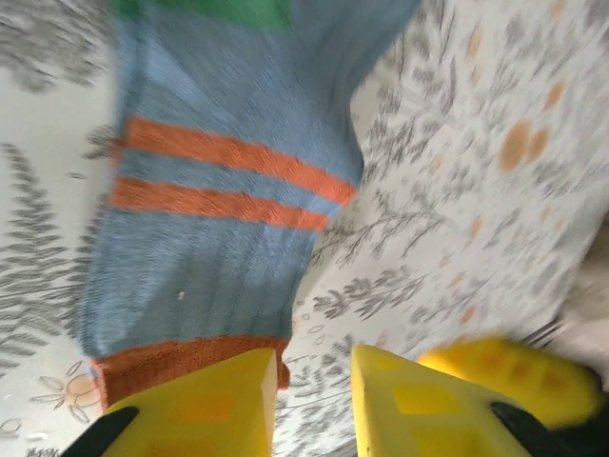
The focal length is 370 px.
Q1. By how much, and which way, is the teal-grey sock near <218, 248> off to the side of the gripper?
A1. 1.4 inches to the left

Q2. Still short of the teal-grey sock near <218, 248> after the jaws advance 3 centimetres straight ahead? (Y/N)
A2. Y

